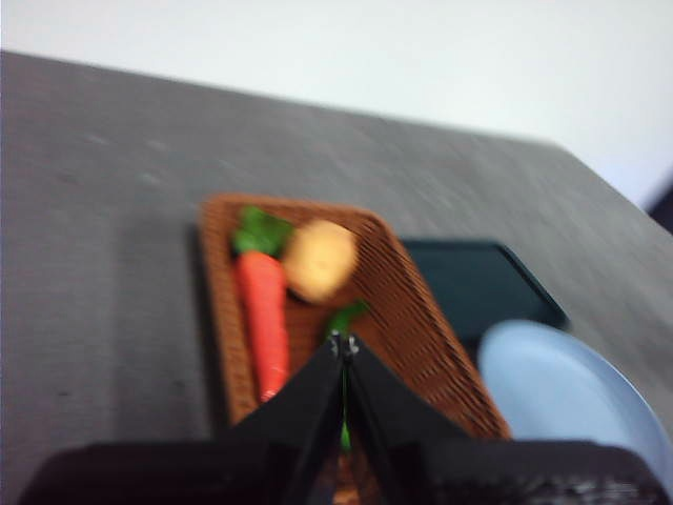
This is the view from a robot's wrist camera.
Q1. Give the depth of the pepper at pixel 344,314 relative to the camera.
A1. 43.4 cm

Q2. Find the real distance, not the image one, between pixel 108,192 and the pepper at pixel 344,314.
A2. 26.2 cm

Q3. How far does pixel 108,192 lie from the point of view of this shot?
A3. 47.3 cm

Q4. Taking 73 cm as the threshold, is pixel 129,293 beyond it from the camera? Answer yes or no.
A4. no

